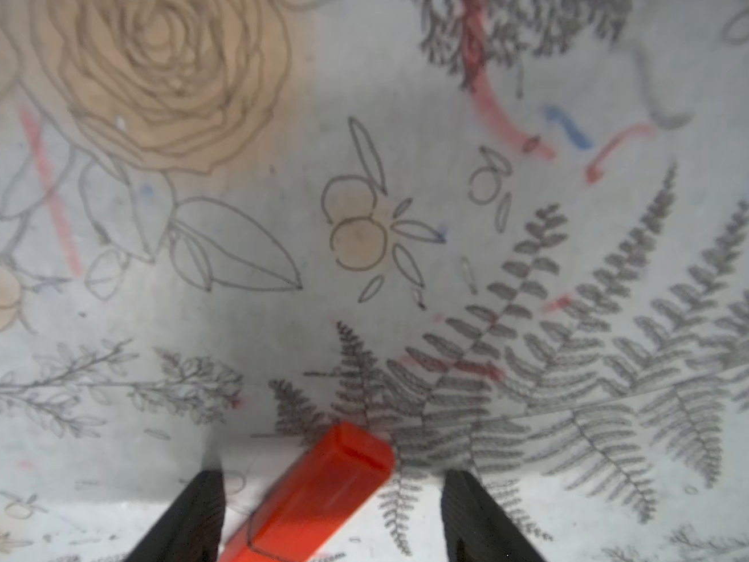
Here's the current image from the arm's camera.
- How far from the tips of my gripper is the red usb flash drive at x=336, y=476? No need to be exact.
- 1 centimetre, roughly.
